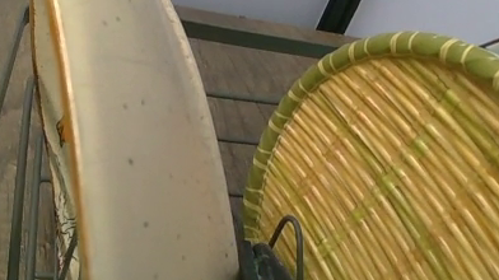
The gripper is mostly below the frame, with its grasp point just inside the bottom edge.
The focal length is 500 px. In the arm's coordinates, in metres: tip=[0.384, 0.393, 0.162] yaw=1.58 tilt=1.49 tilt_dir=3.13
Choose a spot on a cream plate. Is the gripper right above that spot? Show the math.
Cream plate: at (117, 74)
Where the gripper would land: (197, 273)
Error right in the picture ≈ -0.024 m
Error up in the picture ≈ -0.004 m
Picture right, in the arm's axes = (cos(yaw), sin(yaw)) = (cos(1.58), sin(1.58)) = (-0.009, 1.000)
Picture up, in the arm's axes = (-sin(yaw), cos(yaw)) = (-1.000, -0.009)
Move = error right × picture right + error up × picture up = -0.024 × (-0.009, 1.000) + (-0.004) × (-1.000, -0.009) = (0.004, -0.024) m
Goal = tip + move = (0.384, 0.393) + (0.004, -0.024) = (0.388, 0.369) m
Distance to move = √(0.004² + (-0.024)²) = 0.024 m
Lined up (within 0.02 m)? 0.024 ≥ 0.02, so no
